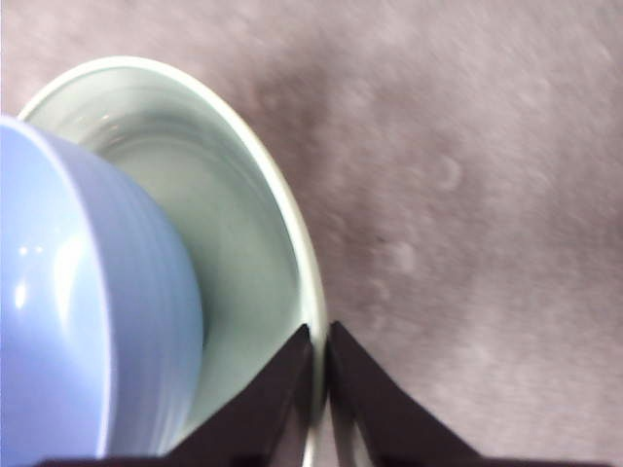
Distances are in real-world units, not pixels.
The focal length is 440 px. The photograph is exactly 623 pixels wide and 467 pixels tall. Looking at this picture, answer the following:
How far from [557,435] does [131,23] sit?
1.190 ft

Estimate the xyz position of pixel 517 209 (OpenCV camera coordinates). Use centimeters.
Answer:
(8.3, -0.9, 18.4)

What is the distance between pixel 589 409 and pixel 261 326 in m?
0.124

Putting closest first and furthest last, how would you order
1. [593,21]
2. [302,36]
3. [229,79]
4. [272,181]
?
[272,181], [593,21], [302,36], [229,79]

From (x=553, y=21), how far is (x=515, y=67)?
0.024 m

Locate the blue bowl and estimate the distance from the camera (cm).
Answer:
[89, 311], 18.4 cm

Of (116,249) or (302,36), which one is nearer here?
(116,249)

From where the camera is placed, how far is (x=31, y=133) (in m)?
0.129

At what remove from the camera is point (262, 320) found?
15.9 cm

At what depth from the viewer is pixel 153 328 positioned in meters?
0.119

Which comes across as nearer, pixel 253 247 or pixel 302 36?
pixel 253 247

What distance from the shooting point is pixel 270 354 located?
15.6 cm

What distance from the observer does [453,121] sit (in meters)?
0.204

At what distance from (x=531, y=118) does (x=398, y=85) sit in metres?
0.064

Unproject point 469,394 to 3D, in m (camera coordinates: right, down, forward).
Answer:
(0.061, 0.066, 0.179)

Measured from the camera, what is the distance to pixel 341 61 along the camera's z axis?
0.237m

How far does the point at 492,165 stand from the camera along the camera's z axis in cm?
19.2

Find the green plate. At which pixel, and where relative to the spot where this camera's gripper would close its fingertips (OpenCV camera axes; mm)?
[283, 253], offset (-14, -22, 36)

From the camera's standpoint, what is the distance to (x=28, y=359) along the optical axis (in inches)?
7.15
